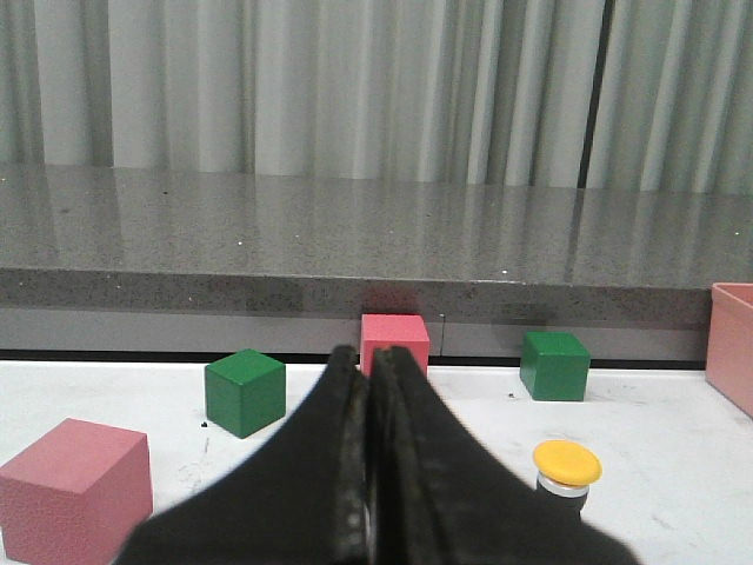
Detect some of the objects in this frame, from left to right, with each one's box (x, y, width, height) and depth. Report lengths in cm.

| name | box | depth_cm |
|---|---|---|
| pink block | [0, 419, 153, 146] | 31.3 |
| gray curtain | [0, 0, 753, 193] | 118.4 |
| green cube | [205, 350, 81, 88] | 45.5 |
| pink block | [360, 314, 69, 60] | 52.9 |
| green cube | [520, 332, 71, 69] | 53.4 |
| yellow-capped cylinder | [533, 440, 69, 72] | 32.7 |

